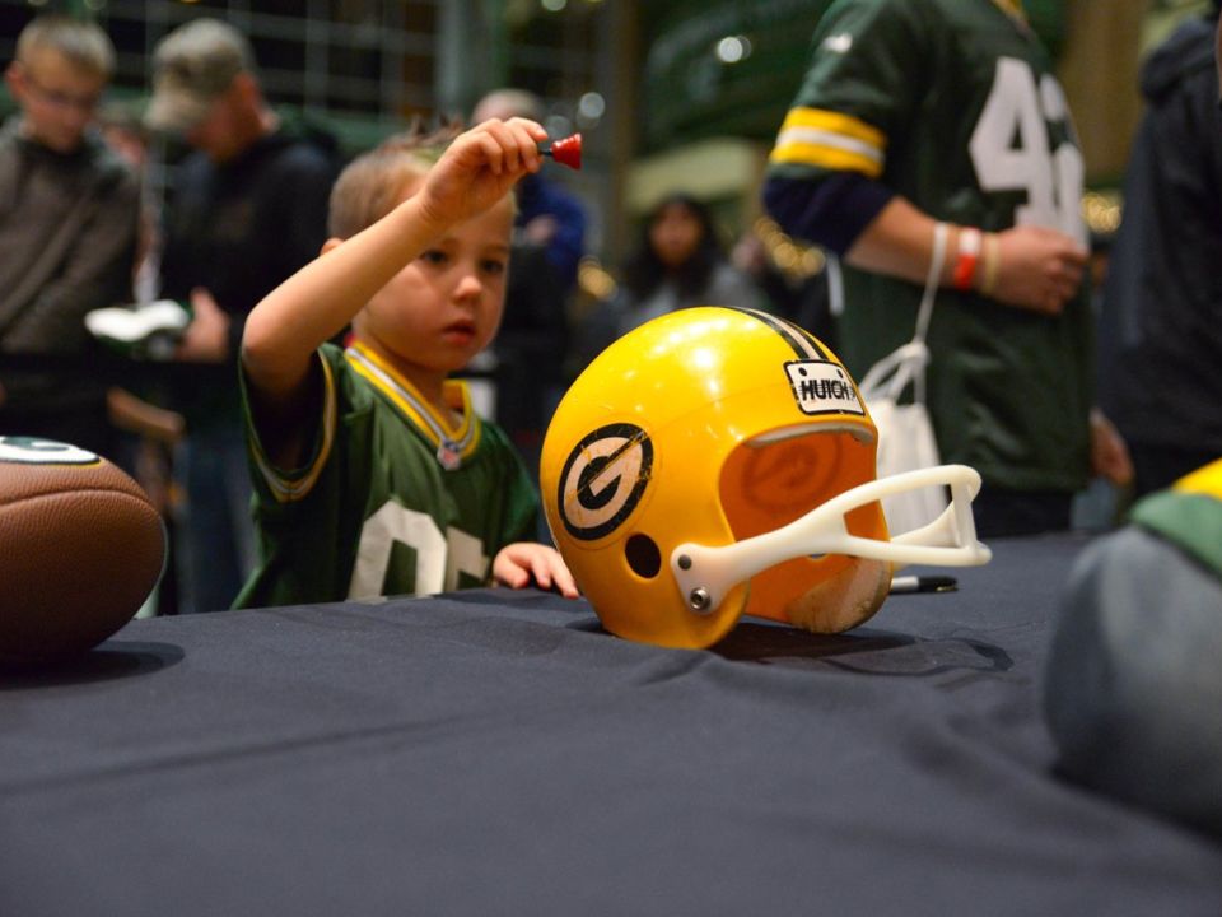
Tell me how wide the yellow football helmet at <731, 483> is.
a) 0.25 m
b) 0.17 m
Answer:
a
Depth reading at the brown leather football at <50, 550>?
a) 1.37 m
b) 4.65 m
c) 2.53 m
Answer:
a
distance from camera to the yellow football helmet at <731, 483>?
a) 1.59 m
b) 0.85 m
Answer:
a
How far into the scene is the white tote bag at <912, 417>, counting from the camera?
a) 4.68 m
b) 2.16 m
Answer:
b
Find the distance between the brown leather football at <50, 550> and the baseball cap at <194, 73>.
a) 3.98 m
b) 2.01 m
c) 2.83 m
d) 5.61 m
Answer:
b
